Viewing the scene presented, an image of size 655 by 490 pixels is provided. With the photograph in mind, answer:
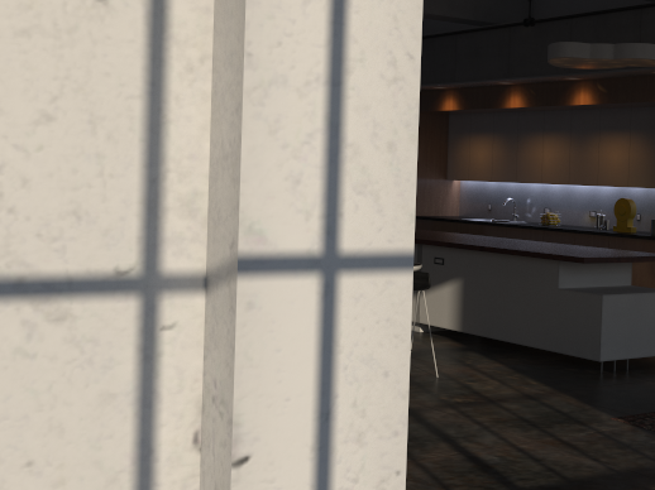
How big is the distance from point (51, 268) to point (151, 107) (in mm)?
349

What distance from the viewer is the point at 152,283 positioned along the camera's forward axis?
7.18 ft

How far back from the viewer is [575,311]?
9282mm

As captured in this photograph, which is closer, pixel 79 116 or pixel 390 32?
pixel 79 116

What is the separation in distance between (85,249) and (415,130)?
27.4 inches

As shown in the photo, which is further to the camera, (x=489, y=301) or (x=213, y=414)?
(x=489, y=301)

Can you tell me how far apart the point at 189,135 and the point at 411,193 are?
0.47 metres

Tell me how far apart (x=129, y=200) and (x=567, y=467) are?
4503 mm

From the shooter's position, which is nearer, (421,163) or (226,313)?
(226,313)

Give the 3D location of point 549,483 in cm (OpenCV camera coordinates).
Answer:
(116, 125, 581)

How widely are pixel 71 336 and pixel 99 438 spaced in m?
0.20

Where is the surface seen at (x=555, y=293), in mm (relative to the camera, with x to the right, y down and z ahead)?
(1959, 421, 9494)

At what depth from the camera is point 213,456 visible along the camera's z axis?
7.28 feet

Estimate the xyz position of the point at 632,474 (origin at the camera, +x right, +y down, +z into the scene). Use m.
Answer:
(1.66, 1.25, 5.99)

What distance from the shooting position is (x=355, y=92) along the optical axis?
7.32 feet

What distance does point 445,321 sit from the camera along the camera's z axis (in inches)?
427

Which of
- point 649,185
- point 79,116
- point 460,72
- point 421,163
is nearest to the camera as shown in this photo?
point 79,116

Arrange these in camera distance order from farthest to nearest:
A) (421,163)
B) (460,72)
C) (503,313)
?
1. (421,163)
2. (460,72)
3. (503,313)

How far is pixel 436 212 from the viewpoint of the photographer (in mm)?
15163

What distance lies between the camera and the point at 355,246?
88.9 inches

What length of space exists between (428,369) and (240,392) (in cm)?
713

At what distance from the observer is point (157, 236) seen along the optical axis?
7.18 feet

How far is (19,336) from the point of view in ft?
6.79
